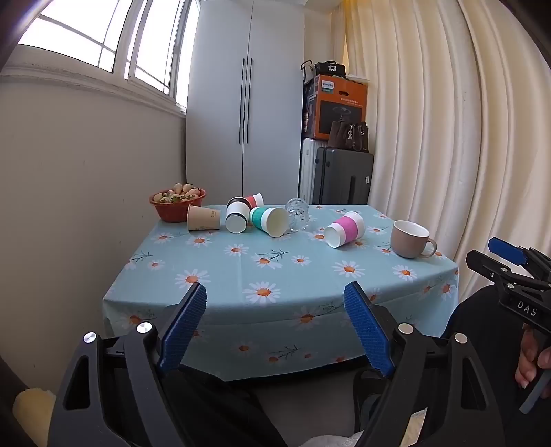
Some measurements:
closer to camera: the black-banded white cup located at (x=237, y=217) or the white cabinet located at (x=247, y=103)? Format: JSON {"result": "black-banded white cup"}
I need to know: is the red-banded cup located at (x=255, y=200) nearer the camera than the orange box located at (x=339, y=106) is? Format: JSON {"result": true}
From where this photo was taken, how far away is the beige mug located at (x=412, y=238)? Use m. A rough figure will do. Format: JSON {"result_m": 0.41}
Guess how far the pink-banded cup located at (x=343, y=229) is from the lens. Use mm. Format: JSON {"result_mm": 469}
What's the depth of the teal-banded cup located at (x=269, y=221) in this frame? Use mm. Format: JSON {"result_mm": 506}
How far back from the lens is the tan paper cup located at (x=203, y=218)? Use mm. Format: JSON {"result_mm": 516}
